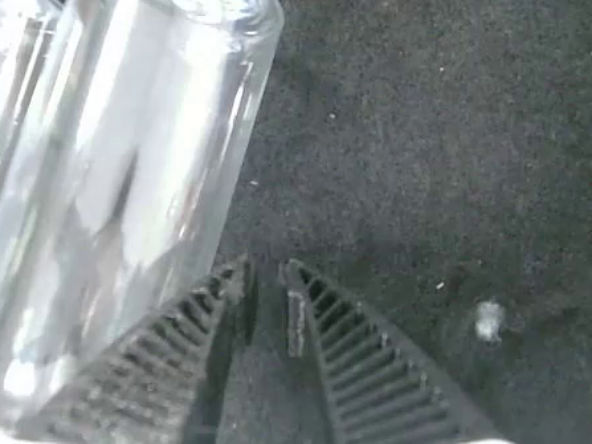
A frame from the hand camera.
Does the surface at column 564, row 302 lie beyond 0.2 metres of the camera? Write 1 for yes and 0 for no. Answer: 0
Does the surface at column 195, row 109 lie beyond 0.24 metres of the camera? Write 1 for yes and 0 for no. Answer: 0
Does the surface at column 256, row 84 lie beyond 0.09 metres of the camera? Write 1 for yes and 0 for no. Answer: 1
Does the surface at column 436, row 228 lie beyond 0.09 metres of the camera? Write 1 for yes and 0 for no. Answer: 1
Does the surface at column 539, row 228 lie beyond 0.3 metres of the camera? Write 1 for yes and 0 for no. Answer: 0
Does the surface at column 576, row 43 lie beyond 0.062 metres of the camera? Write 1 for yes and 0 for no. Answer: 1
